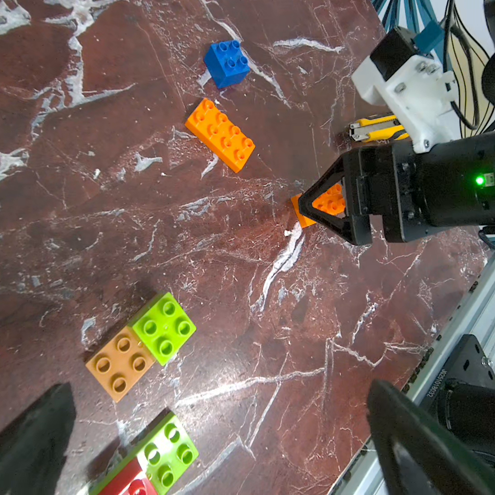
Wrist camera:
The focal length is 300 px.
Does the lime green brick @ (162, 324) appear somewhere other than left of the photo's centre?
no
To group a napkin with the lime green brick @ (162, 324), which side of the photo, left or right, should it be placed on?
left
